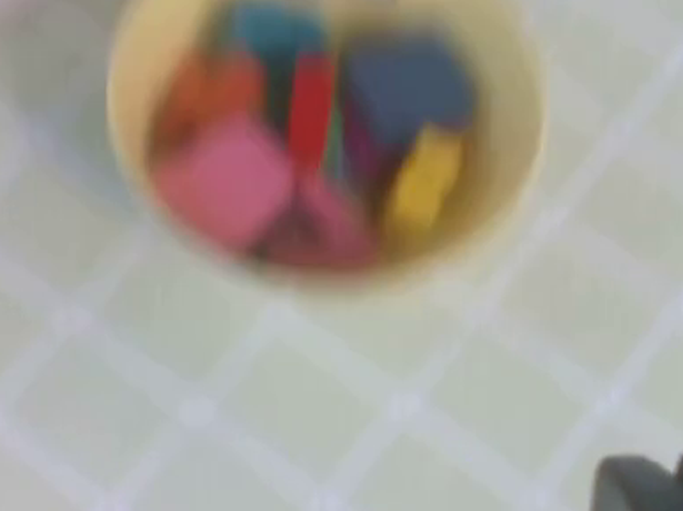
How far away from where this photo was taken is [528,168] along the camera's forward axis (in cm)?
30.1

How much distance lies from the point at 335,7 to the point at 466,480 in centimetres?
14.8

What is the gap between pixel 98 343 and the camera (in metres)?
0.316

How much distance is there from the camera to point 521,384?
1.089 feet

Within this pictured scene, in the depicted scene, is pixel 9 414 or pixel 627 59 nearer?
pixel 9 414

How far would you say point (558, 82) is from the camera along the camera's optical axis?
36.6 cm

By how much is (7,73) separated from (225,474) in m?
0.144

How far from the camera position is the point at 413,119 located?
1.053 feet

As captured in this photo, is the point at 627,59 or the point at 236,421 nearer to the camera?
the point at 236,421

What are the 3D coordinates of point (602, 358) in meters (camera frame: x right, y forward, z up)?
(0.081, 0.338, -0.032)

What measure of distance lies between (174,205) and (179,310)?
0.035 meters

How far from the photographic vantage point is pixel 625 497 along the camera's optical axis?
0.348 feet

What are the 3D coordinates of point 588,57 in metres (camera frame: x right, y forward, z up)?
(0.081, 0.370, 0.065)

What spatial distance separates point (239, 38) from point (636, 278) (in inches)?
5.71

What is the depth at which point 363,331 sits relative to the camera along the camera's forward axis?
33.0 centimetres

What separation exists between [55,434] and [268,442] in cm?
6.3

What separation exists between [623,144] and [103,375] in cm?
18.4

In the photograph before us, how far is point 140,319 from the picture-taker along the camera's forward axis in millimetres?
321

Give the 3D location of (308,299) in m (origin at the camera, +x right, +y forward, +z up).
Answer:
(-0.010, 0.330, -0.014)

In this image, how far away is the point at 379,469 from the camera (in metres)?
0.318

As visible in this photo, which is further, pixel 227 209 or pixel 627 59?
pixel 627 59
